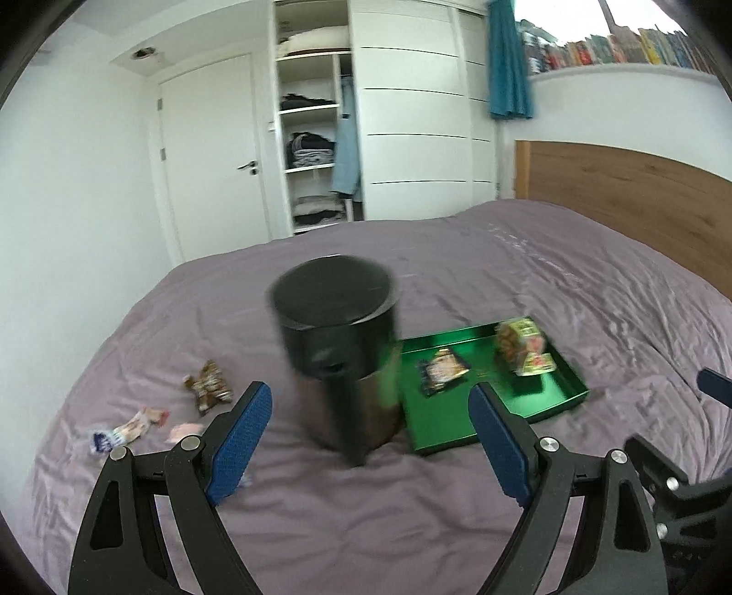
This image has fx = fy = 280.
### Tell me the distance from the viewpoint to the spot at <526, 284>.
From where the picture was taken, the spot at <526, 284> is about 63.6 cm away.

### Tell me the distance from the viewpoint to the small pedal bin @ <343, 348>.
From where the picture was taken, the small pedal bin @ <343, 348> is about 23.2 cm away.

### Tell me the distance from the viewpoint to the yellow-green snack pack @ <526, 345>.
From where the picture was taken, the yellow-green snack pack @ <526, 345> is about 40.4 cm away.

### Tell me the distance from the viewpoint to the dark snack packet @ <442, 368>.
From where the picture was taken, the dark snack packet @ <442, 368> is about 42.6 cm away.

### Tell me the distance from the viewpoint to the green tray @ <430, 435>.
From where the picture was taken, the green tray @ <430, 435> is about 35.1 cm away.

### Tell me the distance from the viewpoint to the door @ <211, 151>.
From where the picture was taken, the door @ <211, 151> is about 159.8 cm away.

